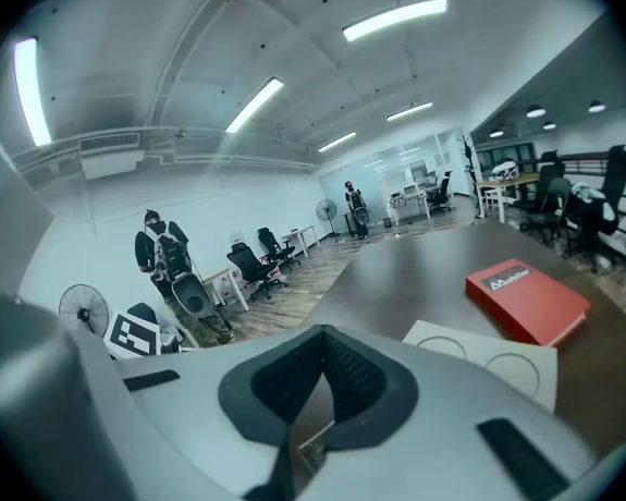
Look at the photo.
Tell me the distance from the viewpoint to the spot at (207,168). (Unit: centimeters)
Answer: Around 300.2 cm.
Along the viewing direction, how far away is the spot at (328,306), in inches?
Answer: 19.7 in or so.
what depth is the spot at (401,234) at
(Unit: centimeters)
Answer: Maybe 336.0 cm.
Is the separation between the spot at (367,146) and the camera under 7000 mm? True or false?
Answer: True.
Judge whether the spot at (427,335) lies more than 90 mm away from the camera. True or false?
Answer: True.
